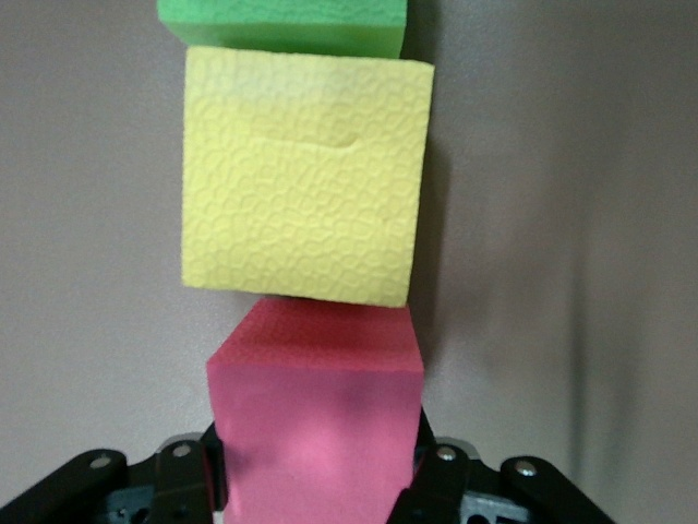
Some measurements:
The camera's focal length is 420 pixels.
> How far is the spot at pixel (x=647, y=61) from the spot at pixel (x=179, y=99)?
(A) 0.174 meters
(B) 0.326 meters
A
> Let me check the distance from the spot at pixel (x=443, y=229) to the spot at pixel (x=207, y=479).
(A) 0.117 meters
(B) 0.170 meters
A
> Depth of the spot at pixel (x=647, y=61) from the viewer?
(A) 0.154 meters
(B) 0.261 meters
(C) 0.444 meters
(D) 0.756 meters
A
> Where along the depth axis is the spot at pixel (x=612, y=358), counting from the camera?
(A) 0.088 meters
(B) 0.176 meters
B
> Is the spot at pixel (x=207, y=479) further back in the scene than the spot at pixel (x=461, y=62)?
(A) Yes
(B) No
B
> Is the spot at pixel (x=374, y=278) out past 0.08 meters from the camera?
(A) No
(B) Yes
B
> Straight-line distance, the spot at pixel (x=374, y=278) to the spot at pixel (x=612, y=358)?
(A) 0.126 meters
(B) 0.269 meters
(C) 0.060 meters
A
